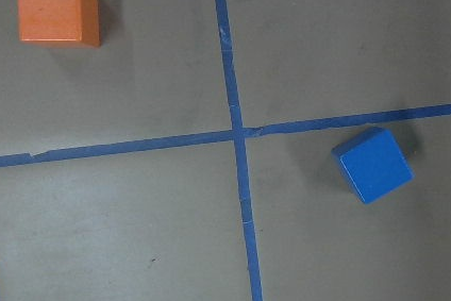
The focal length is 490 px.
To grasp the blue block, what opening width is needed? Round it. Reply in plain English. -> I'd say 5 cm.
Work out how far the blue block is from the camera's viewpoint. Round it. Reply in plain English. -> Somewhere near 42 cm.
